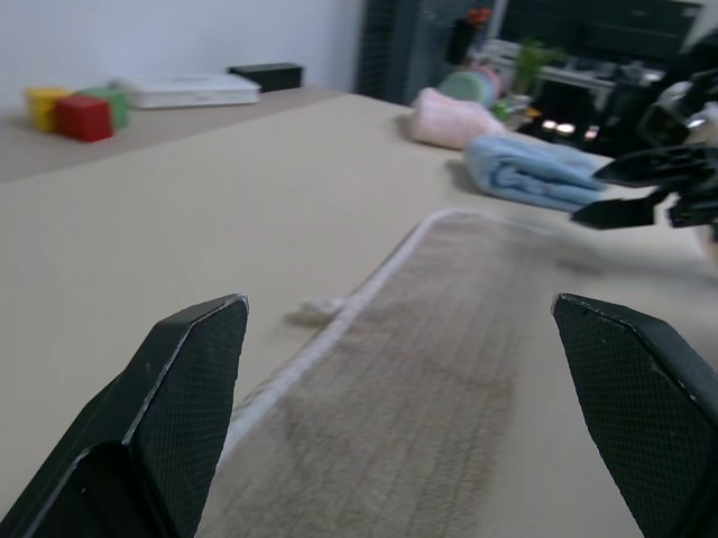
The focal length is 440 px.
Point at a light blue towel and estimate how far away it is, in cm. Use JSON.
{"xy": [534, 174], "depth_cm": 50.0}
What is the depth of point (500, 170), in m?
0.496
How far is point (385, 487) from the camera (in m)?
0.178
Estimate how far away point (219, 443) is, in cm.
8.3
